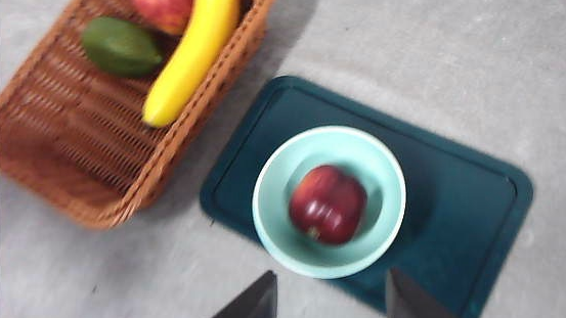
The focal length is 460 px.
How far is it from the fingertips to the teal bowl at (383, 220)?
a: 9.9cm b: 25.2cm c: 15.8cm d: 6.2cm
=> b
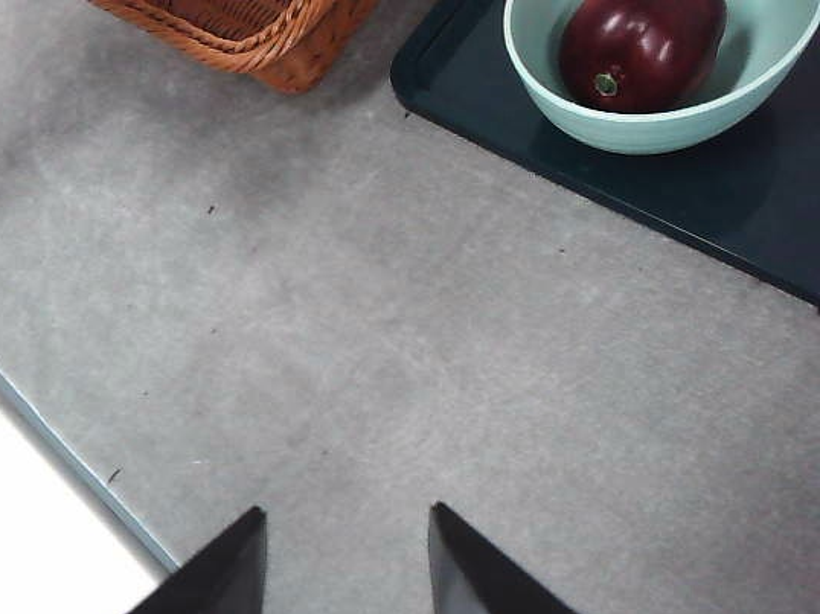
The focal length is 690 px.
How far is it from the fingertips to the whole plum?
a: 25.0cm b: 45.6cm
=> a
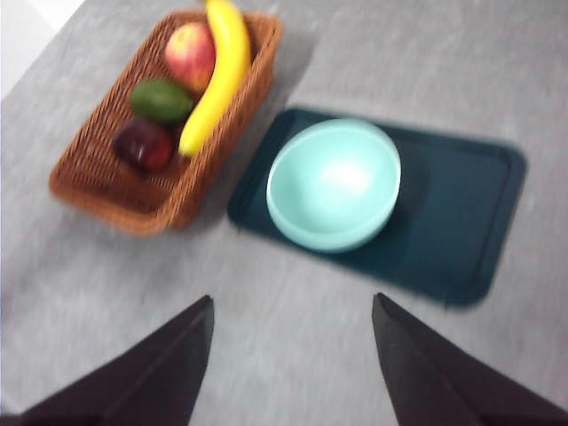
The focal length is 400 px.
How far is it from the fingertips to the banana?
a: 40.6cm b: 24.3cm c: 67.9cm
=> a
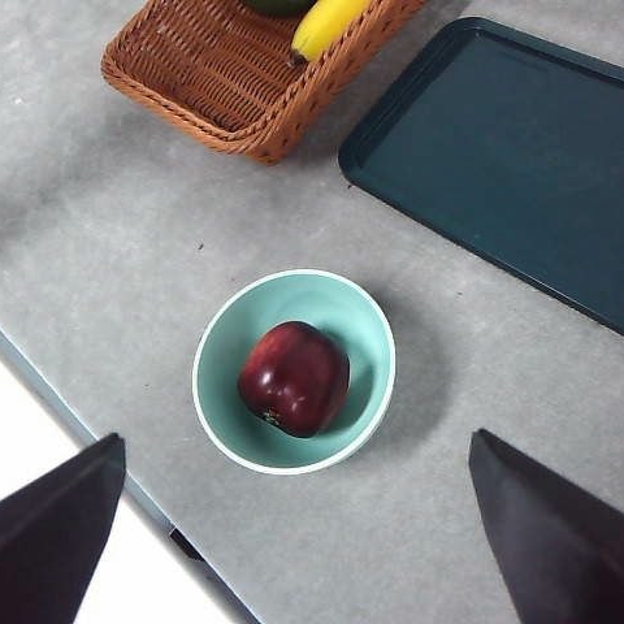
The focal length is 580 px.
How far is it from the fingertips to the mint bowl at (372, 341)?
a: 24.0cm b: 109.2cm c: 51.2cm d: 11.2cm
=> a
